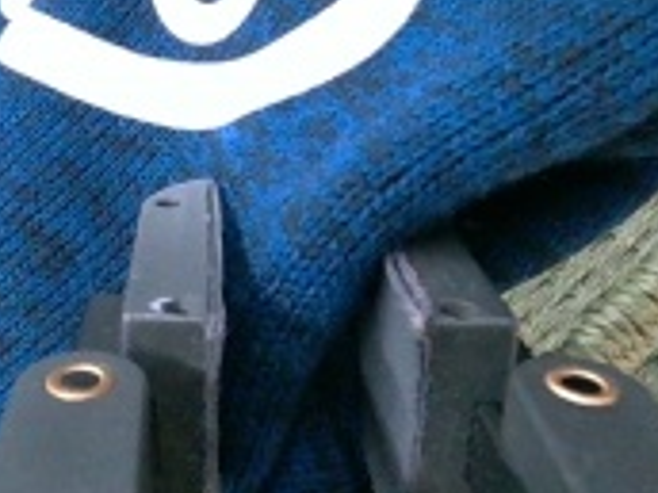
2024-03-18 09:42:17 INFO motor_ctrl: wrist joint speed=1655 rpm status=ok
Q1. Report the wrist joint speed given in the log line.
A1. 1655 rpm

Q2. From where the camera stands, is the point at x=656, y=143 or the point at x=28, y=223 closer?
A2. The point at x=656, y=143.

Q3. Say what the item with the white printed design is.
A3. It is a piece of blue knitted fabric with dark flecks.

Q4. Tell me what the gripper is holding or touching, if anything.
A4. Possibly touching the fabric, but not clearly gripping it.

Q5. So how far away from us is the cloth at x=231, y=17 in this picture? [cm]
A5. 11.6 cm.

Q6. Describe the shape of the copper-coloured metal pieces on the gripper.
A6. They are ring-shaped, each with a round hole in the middle.

